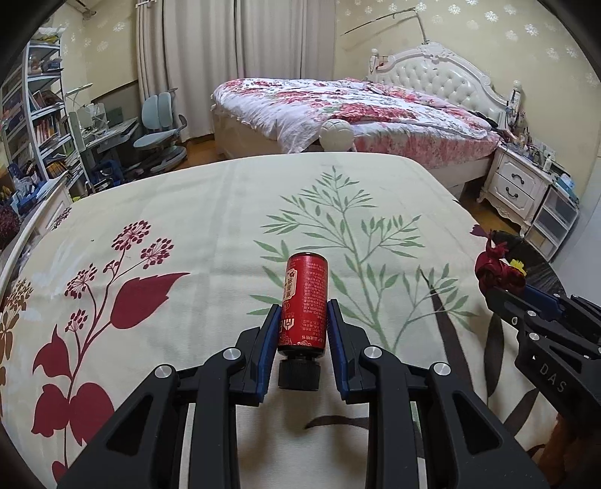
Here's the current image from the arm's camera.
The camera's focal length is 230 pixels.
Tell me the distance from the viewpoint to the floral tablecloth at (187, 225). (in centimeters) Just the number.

23

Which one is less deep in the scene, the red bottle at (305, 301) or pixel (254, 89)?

red bottle at (305, 301)

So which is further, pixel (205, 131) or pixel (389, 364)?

pixel (205, 131)

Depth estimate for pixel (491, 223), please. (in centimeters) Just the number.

130

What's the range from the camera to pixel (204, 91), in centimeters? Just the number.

197

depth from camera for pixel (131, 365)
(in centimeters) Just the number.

12

